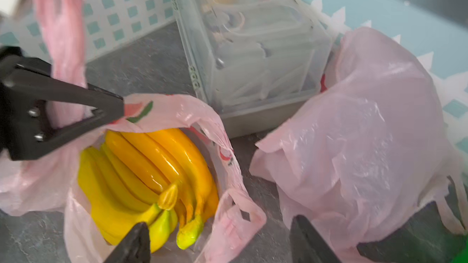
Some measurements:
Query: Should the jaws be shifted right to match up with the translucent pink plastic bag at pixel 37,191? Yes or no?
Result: No.
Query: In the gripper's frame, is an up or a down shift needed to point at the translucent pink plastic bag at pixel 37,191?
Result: Down.
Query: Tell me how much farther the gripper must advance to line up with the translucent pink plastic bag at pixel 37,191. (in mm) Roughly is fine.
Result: Around 95 mm.
